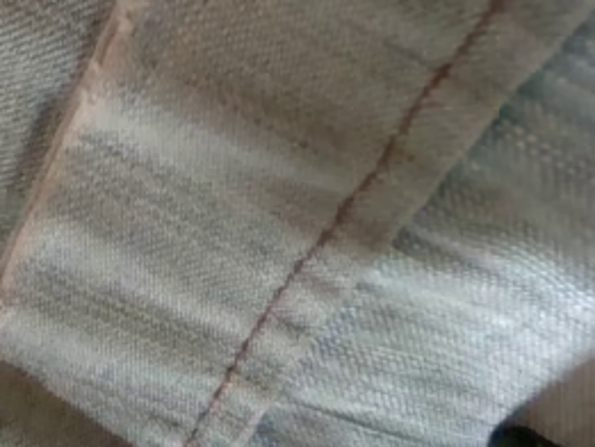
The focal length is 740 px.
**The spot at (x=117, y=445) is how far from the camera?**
approximately 10.7 centimeters

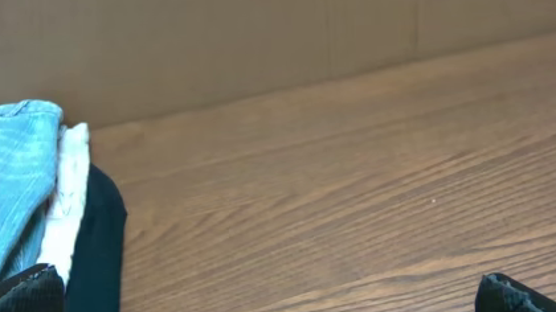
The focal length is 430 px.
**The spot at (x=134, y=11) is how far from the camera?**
approximately 52.5 centimeters

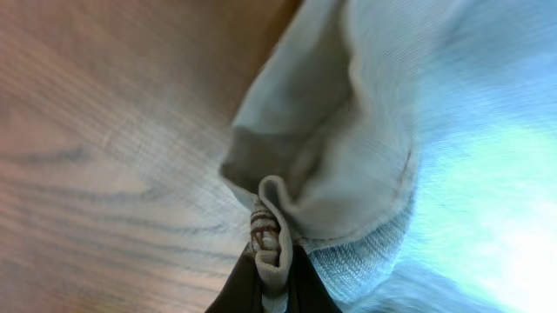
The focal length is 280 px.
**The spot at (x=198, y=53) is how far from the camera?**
approximately 9.1 centimeters

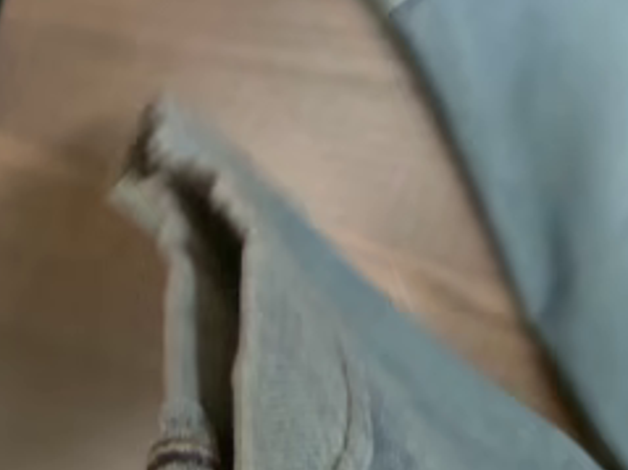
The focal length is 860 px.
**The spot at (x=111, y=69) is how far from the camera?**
approximately 32.4 centimeters

